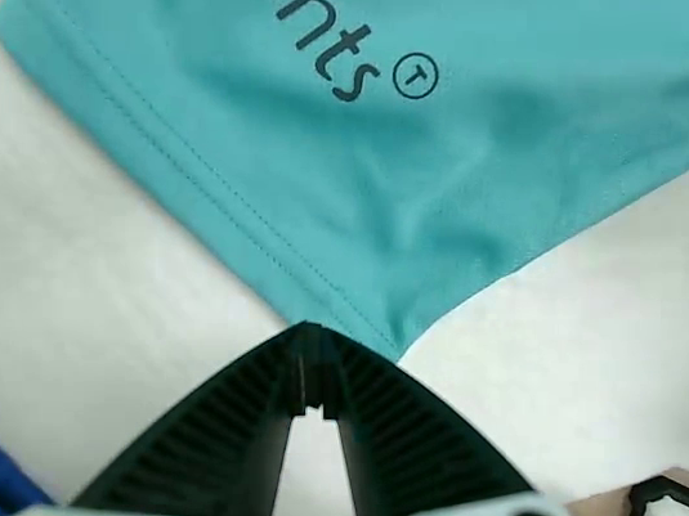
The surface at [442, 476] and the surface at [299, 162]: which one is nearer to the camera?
the surface at [442, 476]
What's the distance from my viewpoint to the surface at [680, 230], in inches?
7.6 inches
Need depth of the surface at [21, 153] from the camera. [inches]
6.8 inches
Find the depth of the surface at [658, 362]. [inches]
8.7 inches
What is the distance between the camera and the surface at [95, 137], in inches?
6.7 inches
